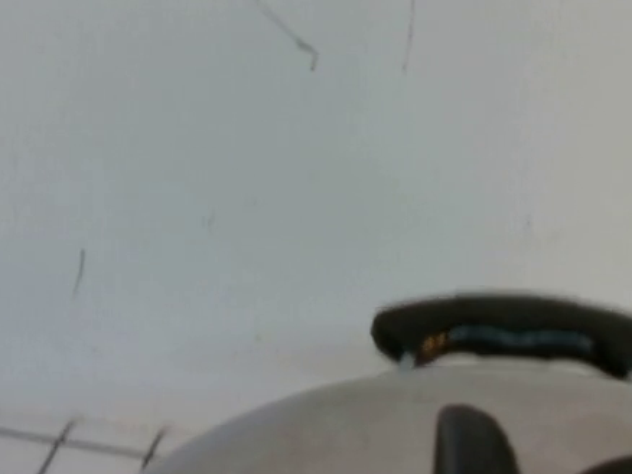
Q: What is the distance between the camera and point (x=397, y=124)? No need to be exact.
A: About 348 mm from the camera.
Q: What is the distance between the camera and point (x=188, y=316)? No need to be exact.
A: About 418 mm from the camera.
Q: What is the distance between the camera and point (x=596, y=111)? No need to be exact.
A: About 332 mm from the camera.
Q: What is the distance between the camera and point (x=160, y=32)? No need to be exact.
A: About 344 mm from the camera.
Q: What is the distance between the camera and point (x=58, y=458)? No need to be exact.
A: About 415 mm from the camera.
